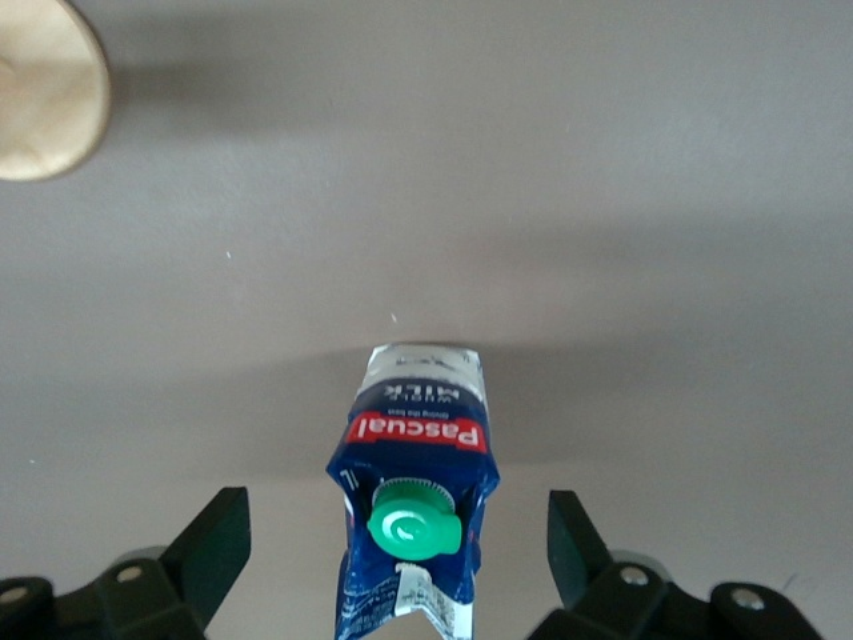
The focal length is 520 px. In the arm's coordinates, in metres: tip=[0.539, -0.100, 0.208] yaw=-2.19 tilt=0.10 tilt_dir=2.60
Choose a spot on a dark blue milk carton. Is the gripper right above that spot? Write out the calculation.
Dark blue milk carton: at (413, 467)
Going straight down, the gripper lands at: (403, 470)
Error right in the image ≈ 0.004 m
Error up in the image ≈ 0.000 m
Image right, in the arm's axes = (cos(yaw), sin(yaw)) = (cos(-2.19), sin(-2.19)) = (-0.580, -0.814)
Image up, in the arm's axes = (-sin(yaw), cos(yaw)) = (0.814, -0.580)
Move = error right × image right + error up × image up = 0.004 × (-0.580, -0.814) + 0.000 × (0.814, -0.580) = (-0.002, -0.003) m
Target = tip + move = (0.539, -0.100) + (-0.002, -0.003) = (0.537, -0.103) m
Distance to move = √((-0.002)² + (-0.003)²) = 0.004 m
Lined up (within 0.02 m)? 0.004 < 0.02, so yes
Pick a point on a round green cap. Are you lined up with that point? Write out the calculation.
Round green cap: at (413, 523)
Going straight down, the gripper lands at: (403, 470)
Error right in the image ≈ 0.004 m
Error up in the image ≈ -0.017 m
Image right, in the arm's axes = (cos(yaw), sin(yaw)) = (cos(-2.19), sin(-2.19)) = (-0.580, -0.814)
Image up, in the arm's axes = (-sin(yaw), cos(yaw)) = (0.814, -0.580)
Move = error right × image right + error up × image up = 0.004 × (-0.580, -0.814) + (-0.017) × (0.814, -0.580) = (-0.016, 0.007) m
Target = tip + move = (0.539, -0.100) + (-0.016, 0.007) = (0.523, -0.093) m
Distance to move = √((-0.016)² + 0.007²) = 0.017 m
Lined up (within 0.02 m)? 0.017 < 0.02, so yes
